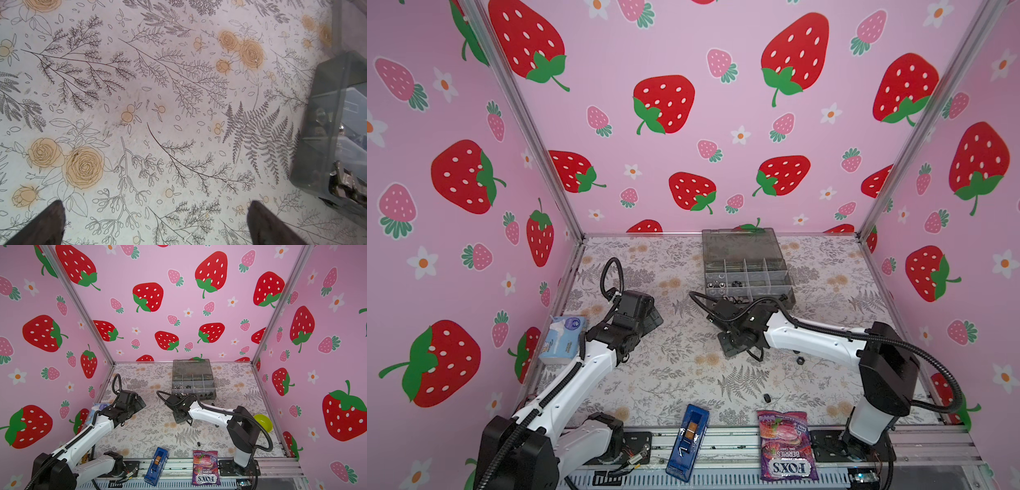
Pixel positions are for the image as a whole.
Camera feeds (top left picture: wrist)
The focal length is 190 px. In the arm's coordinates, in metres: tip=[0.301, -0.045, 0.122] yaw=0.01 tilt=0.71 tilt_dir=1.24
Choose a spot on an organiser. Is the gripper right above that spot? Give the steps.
Organiser: pixel (314, 159)
Where the gripper would land: (125, 176)
Error right in the picture ~ 0.235 m
Error up in the picture ~ 0.013 m
Picture right, in the arm's axes = (cos(yaw), sin(yaw)) = (cos(0.01), sin(0.01)) = (1.000, 0.010)
Picture up, in the arm's axes = (-sin(yaw), cos(yaw)) = (-0.010, 1.000)
Move = error right * picture right + error up * picture up = 0.235 * (1.000, 0.010) + 0.013 * (-0.010, 1.000) = (0.235, 0.015) m
New position = tip + move = (0.301, -0.045) + (0.235, 0.015) = (0.536, -0.030) m
Length of the move = sqrt(0.235**2 + 0.015**2) = 0.235 m
Lined up (within 0.02 m)? 0.235 >= 0.02, so no
